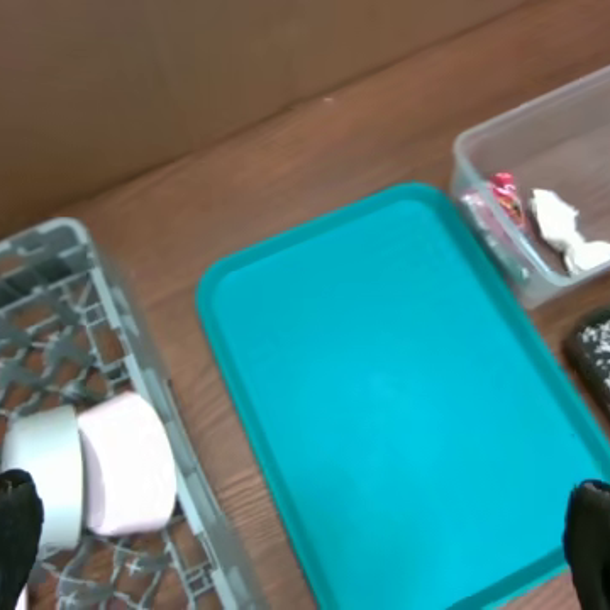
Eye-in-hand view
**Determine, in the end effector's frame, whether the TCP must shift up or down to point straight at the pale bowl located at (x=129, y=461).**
Down

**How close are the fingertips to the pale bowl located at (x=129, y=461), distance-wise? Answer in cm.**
About 36.3 centimeters

